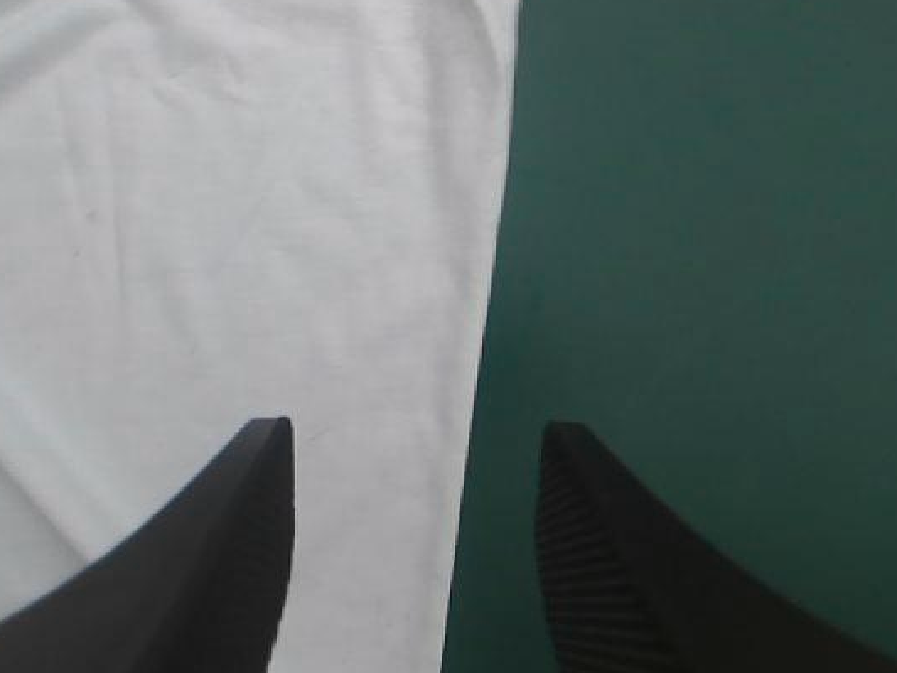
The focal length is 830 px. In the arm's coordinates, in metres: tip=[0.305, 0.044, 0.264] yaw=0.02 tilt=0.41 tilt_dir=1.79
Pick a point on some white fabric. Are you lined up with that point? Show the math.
White fabric: at (191, 135)
Spot straight below the gripper: (451, 369)
Gap right in the image ≈ -0.096 m
Gap up in the image ≈ 0.084 m
Image right, in the arm's axes = (cos(yaw), sin(yaw)) = (cos(0.02), sin(0.02)) = (1.000, 0.020)
Image up, in the arm's axes = (-sin(yaw), cos(yaw)) = (-0.020, 1.000)
Move = gap right * image right + gap up * image up = -0.096 * (1.000, 0.020) + 0.084 * (-0.020, 1.000) = (-0.098, 0.082) m
Target = tip + move = (0.305, 0.044) + (-0.098, 0.082) = (0.207, 0.126) m
Distance to move = sqrt((-0.098)^2 + 0.082^2) = 0.128 m
Lined up (within 0.02 m)? 0.128 >= 0.02, so no
